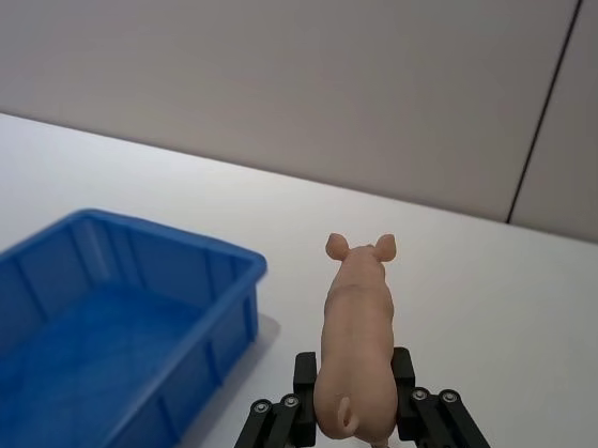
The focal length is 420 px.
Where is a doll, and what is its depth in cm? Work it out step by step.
Position in the image: (356, 331)
Opposite edges: (321, 341), (393, 341)
Span in the image = 393 - 321 = 72 px
Real span ≈ 2.8 cm
Distance = focal length · real span / span in the image = 420 · 2.8 / 72 = 16.3 cm
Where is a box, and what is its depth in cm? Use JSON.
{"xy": [128, 229], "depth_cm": 33.9}
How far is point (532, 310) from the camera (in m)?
0.385
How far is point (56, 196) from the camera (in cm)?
50.8
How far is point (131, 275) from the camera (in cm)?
37.0
